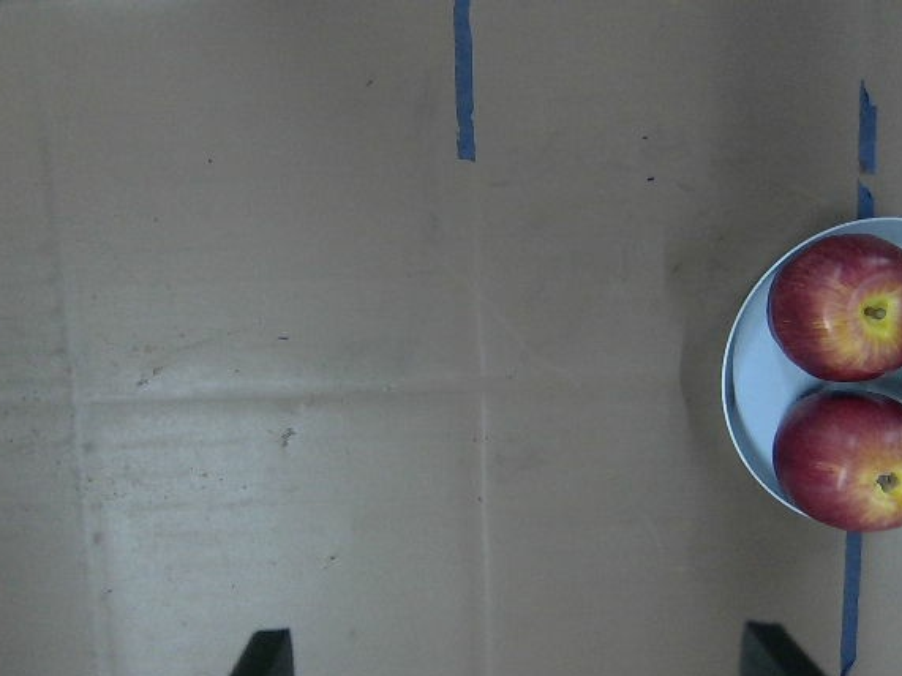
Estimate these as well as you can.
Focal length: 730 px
Operator: Should a centred tool travel towards or away from the left side of the frame to grab the apple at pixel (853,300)?
Robot: away from
Operator: Would a rightward sideways sweep of the gripper, in the camera's view, be the direction that could clip the apple?
Robot: yes
